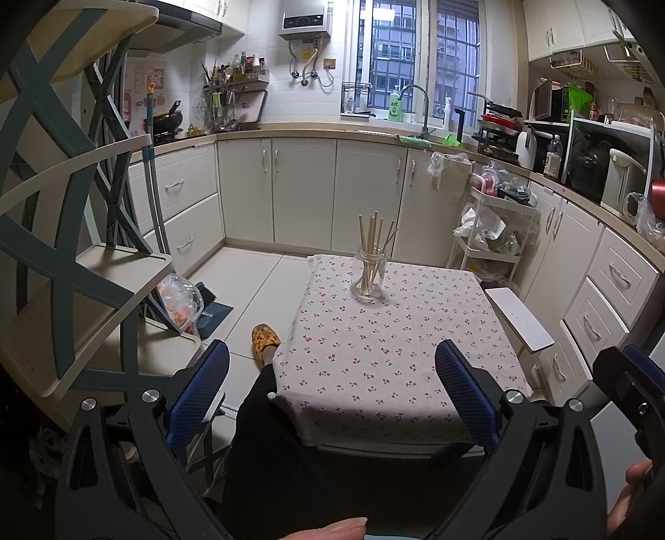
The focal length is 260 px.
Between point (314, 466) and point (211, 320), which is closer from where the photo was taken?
point (314, 466)

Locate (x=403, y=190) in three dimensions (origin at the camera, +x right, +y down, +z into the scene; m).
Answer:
(0.393, -0.433, 1.297)

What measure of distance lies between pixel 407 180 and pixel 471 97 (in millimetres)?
1123

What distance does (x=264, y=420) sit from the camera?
0.38 meters

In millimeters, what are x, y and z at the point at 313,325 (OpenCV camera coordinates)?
(-38, 122, 562)

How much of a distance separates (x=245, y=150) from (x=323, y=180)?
0.52 metres

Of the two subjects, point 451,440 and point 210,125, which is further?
point 210,125

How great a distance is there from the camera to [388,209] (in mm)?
1370

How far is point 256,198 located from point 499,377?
1512 millimetres

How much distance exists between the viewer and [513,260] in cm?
110.8

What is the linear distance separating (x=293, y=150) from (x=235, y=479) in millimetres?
1424

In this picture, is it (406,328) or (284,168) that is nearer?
(406,328)

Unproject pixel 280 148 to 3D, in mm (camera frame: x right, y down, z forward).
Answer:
(-278, -683, 1304)

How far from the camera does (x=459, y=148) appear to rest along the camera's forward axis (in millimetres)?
1121

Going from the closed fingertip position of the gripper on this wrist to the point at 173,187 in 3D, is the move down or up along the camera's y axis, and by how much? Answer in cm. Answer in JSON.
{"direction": "up", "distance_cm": 45.4}

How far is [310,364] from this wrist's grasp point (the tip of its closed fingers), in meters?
0.37

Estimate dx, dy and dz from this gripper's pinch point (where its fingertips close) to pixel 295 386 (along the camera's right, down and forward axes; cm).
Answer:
(-6.1, 17.0, 28.9)

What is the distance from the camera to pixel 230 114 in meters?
1.56

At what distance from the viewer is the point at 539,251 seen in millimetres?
996

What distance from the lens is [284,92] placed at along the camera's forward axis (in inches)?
61.23

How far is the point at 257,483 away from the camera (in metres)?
0.27

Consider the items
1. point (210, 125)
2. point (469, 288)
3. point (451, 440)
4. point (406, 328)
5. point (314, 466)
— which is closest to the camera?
point (314, 466)

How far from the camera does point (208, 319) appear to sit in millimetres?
1051

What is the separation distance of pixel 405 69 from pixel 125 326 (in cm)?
212.0

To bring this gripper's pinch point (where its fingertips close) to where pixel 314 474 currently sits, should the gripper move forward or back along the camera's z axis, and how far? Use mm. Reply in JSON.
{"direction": "forward", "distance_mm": 182}

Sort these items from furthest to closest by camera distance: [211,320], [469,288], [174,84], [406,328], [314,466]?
1. [174,84]
2. [211,320]
3. [469,288]
4. [406,328]
5. [314,466]

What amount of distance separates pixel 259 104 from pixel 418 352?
1.92m
